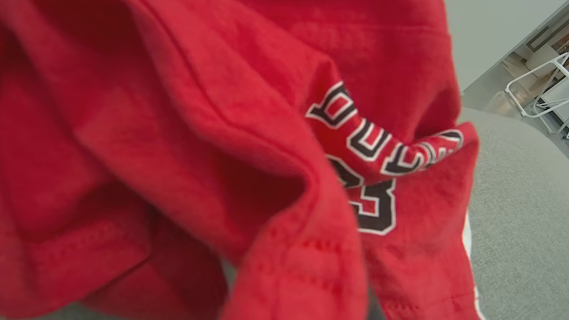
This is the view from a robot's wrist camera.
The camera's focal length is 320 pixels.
Input: Say which is more distant from the camera: the spot at (540, 102) or the spot at (565, 280).
Output: The spot at (540, 102), I'd say.
Input: Range to the spot at pixel (555, 266)? Give it in cm.
Output: Somewhere near 29.8 centimeters.
Input: Tell me the distance from the camera to the spot at (530, 73). Give it in cm.
Output: Maybe 288.4 centimeters.
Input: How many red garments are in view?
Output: One
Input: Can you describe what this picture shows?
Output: A crumpled red garment with black and white lettering and numbers fills most of the view, with a grey surface and a white frame off to the right.
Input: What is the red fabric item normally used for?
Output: Wearing as clothing
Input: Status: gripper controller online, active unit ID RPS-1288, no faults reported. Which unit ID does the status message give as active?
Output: The active unit ID is RPS-1288.
Input: Need to know how much deeper the spot at (520, 89) is than the spot at (545, 157). Give it in cm.
Output: 244.4 centimeters, approximately.
